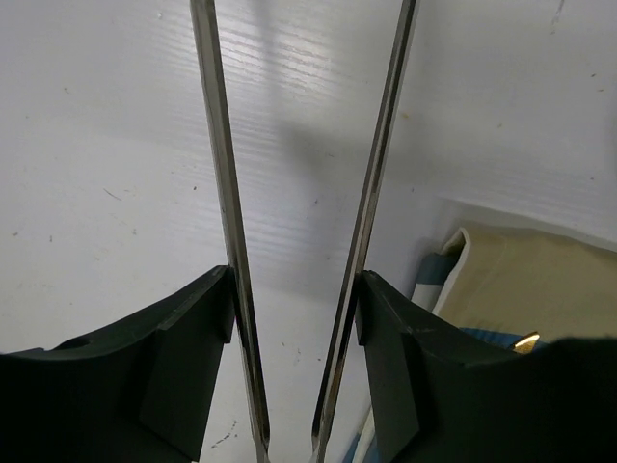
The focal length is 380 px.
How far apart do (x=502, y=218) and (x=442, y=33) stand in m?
0.093

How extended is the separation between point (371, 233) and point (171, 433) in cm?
13.8

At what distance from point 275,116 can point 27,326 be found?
0.750ft

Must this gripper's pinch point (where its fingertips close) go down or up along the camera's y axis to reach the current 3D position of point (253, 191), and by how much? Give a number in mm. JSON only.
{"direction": "up", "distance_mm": 40}

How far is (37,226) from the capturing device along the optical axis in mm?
225

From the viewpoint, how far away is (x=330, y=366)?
0.239m

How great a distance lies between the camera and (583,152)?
0.571 ft

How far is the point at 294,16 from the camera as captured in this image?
0.543 ft

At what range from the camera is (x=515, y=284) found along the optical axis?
0.632 feet

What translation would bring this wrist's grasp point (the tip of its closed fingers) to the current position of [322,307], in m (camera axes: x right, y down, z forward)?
(0.014, 0.026, 0.076)

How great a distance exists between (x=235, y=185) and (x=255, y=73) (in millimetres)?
57

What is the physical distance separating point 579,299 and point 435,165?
4.09 inches

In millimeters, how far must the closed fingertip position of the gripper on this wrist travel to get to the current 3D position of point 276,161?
70

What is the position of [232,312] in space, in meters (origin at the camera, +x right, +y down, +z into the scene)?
(-0.031, 0.031, 0.153)

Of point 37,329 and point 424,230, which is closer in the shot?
point 424,230

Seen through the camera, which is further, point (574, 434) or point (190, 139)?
point (190, 139)

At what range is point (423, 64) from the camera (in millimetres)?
167

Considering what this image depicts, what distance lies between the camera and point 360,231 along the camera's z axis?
203 millimetres

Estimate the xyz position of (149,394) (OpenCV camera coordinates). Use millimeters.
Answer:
(-33, 33, 77)

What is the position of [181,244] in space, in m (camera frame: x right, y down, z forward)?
(-0.073, 0.005, 0.219)

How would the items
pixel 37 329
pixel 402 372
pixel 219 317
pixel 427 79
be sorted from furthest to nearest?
pixel 37 329 > pixel 427 79 > pixel 219 317 > pixel 402 372

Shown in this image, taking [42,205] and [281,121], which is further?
[42,205]

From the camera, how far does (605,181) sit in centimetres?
17.8

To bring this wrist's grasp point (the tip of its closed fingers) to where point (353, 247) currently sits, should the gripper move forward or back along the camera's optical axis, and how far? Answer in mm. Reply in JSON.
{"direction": "forward", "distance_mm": 58}

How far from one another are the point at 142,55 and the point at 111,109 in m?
0.033

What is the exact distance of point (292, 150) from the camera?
19.0 cm

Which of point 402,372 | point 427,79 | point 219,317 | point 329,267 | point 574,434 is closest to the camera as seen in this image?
point 574,434
